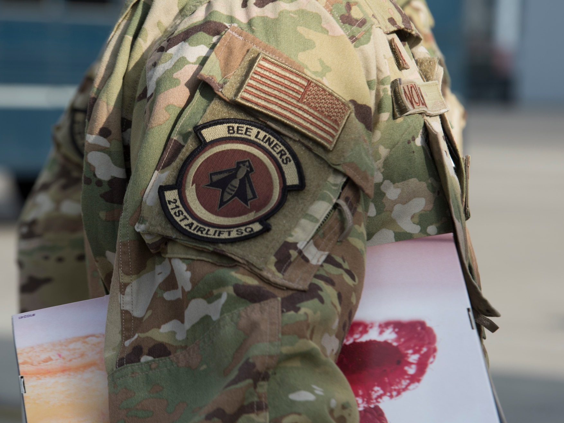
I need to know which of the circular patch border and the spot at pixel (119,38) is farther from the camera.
spot at pixel (119,38)
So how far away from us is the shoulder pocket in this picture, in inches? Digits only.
35
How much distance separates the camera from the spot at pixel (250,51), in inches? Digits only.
36
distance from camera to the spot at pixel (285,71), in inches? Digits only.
36
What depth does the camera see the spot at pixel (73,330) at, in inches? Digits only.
39
